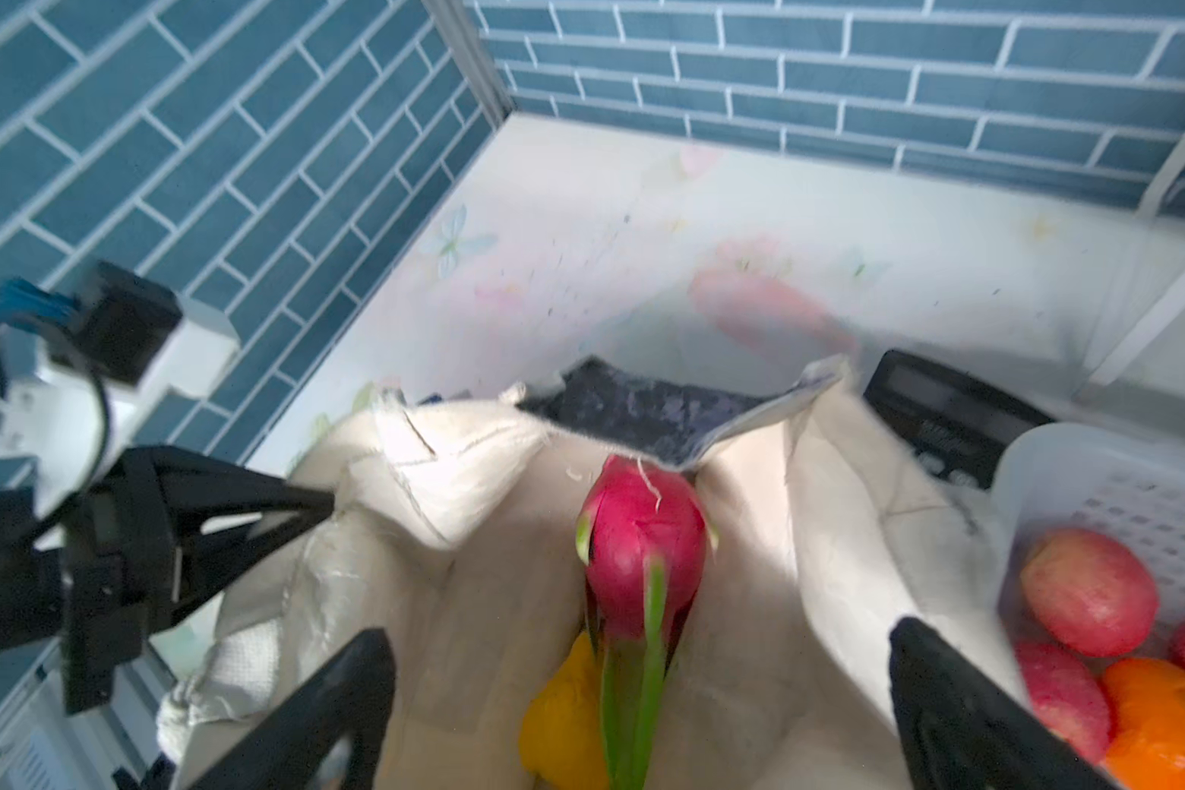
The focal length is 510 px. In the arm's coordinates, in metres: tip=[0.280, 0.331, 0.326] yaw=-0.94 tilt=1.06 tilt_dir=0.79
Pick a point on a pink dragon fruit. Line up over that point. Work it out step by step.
Pink dragon fruit: at (645, 549)
Spot straight below the gripper: (753, 689)
Error right in the image ≈ -0.050 m
Error up in the image ≈ 0.069 m
Image right, in the arm's axes = (cos(yaw), sin(yaw)) = (cos(-0.94), sin(-0.94)) = (0.590, -0.808)
Image up, in the arm's axes = (-sin(yaw), cos(yaw)) = (0.808, 0.590)
Move = error right × image right + error up × image up = -0.050 × (0.590, -0.808) + 0.069 × (0.808, 0.590) = (0.026, 0.081) m
Target = tip + move = (0.280, 0.331) + (0.026, 0.081) = (0.306, 0.412) m
Length of the move = √(0.026² + 0.081²) = 0.085 m
Lined up before the move (within 0.02 m)? 0.085 ≥ 0.02, so no
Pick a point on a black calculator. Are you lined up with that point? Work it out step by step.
Black calculator: at (949, 422)
Spot straight below the gripper: (753, 689)
Error right in the image ≈ 0.160 m
Error up in the image ≈ 0.151 m
Image right, in the arm's axes = (cos(yaw), sin(yaw)) = (cos(-0.94), sin(-0.94)) = (0.590, -0.808)
Image up, in the arm's axes = (-sin(yaw), cos(yaw)) = (0.808, 0.590)
Move = error right × image right + error up × image up = 0.160 × (0.590, -0.808) + 0.151 × (0.808, 0.590) = (0.216, -0.040) m
Target = tip + move = (0.280, 0.331) + (0.216, -0.040) = (0.496, 0.291) m
Length of the move = √(0.216² + (-0.040)²) = 0.220 m
Lined up (within 0.02 m)? 0.220 ≥ 0.02, so no
